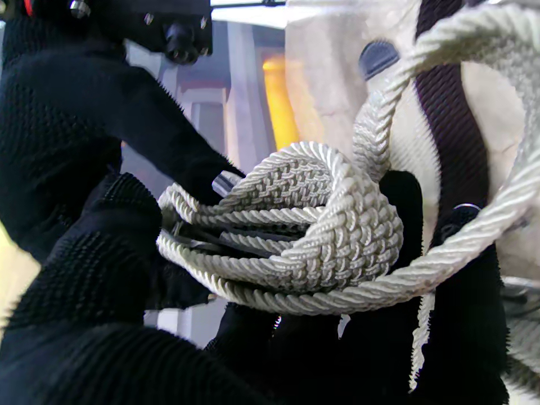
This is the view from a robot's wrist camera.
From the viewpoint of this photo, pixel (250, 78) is eighty-seven centimetres away.
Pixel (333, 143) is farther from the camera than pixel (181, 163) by thirty-five centimetres.
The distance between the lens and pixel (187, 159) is thirteen centimetres.
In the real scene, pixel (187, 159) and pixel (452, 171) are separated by sixteen centimetres, point to point.
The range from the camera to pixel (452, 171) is eighteen centimetres.
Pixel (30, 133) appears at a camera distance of thirteen centimetres.
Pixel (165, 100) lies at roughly thirteen centimetres from the camera.
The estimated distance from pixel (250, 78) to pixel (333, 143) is forty-nine centimetres.
